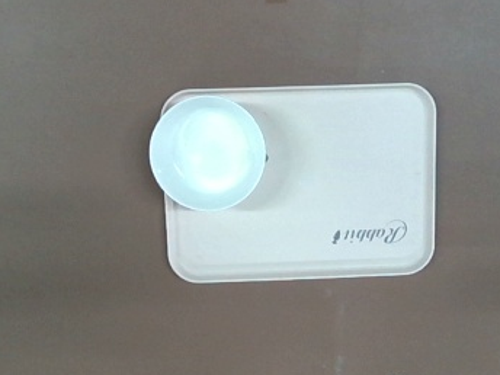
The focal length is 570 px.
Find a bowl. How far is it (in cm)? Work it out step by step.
Position in the image: (207, 153)
Opposite edges: (150, 153), (265, 153)
Size in pixels = 265 − 150 = 115 px
Actual size ≈ 12.0 cm
Depth = focal length × actual size ÷ size in pixels = 570 × 12.0 ÷ 115 = 59.5 cm
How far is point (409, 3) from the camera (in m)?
0.616
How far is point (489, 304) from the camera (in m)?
0.667
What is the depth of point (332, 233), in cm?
65.0
